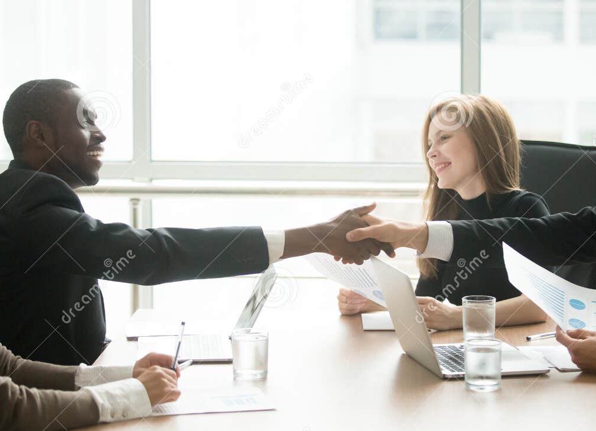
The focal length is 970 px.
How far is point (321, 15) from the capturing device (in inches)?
174

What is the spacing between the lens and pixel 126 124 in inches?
171

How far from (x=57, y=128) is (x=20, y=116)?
92 mm

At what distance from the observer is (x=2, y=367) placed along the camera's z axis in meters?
2.09

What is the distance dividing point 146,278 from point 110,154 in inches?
82.3

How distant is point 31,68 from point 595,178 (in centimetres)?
279

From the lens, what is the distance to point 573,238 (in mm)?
2544

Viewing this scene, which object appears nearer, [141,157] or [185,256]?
[185,256]

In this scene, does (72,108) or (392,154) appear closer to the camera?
(72,108)

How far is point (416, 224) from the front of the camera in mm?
2582

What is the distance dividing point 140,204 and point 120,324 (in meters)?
0.85

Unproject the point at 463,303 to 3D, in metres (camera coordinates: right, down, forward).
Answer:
(0.33, 0.18, 1.95)

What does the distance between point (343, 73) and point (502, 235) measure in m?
2.14

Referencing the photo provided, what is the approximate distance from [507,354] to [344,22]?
266 cm

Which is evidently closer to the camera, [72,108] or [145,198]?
[72,108]

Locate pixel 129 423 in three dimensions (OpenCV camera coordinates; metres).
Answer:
(-0.28, 0.35, 1.66)

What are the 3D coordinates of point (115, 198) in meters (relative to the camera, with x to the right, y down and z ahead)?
(-0.76, -0.07, 4.12)

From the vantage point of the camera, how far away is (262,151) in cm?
443

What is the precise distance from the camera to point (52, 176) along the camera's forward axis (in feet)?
7.70

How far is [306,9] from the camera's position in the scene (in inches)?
174

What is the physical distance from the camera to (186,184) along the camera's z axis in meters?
4.20
